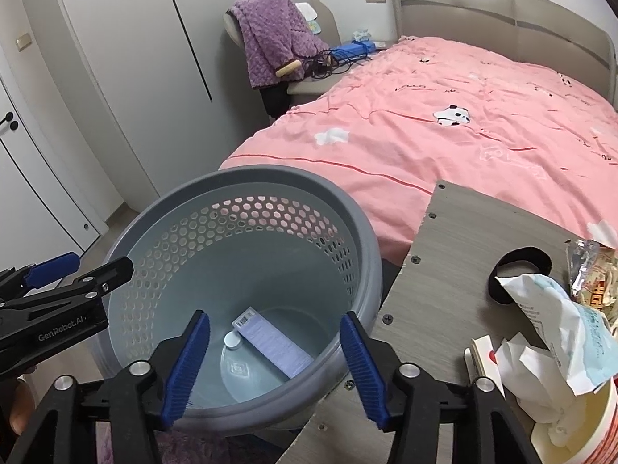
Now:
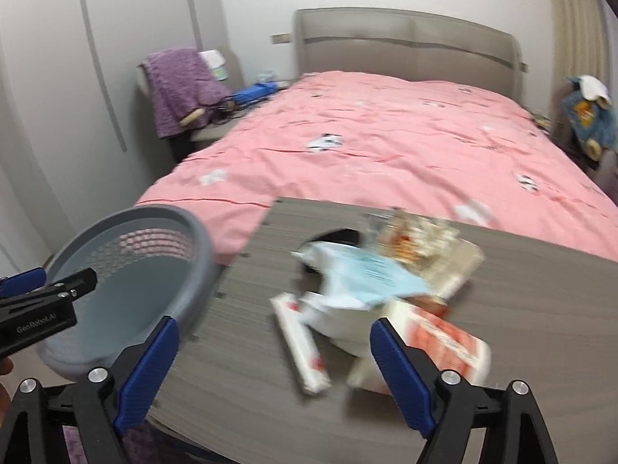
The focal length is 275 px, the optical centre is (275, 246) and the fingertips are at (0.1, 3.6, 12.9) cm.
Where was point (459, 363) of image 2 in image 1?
out of view
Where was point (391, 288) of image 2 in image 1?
[605, 360]
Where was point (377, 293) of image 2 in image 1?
[600, 369]
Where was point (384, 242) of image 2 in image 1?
[589, 285]
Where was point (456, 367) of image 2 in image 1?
out of view
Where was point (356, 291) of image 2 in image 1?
[588, 366]
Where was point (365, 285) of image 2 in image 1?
[594, 358]
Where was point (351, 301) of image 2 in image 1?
[586, 381]
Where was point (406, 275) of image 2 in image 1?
[610, 340]
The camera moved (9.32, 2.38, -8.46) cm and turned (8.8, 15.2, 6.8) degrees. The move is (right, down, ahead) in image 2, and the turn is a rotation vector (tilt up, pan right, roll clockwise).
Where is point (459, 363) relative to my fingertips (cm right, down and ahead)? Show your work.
Same point in image 1: out of view, so can't triangulate
Depth by eye ≈ 12.9 cm
Right of the camera ≈ 11.3 cm
Down from the camera ≈ 7.2 cm
Offset = (right, down, depth) - fingertips = (11.3, 7.2, 12.9) - (0.1, 3.6, 12.9) = (11.2, 3.6, 0.0) cm
Between the fingers? no
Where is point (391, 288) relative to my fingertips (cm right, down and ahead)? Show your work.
Same point in image 1: (605, 360)
Lens distortion: too large to triangulate
Depth by eye ≈ 17.1 cm
Right of the camera ≈ 7.8 cm
Down from the camera ≈ 2.8 cm
Offset = (right, down, depth) - fingertips = (7.8, 2.8, 17.1) - (0.1, 3.6, 12.9) = (7.7, -0.8, 4.2) cm
Between the fingers? no
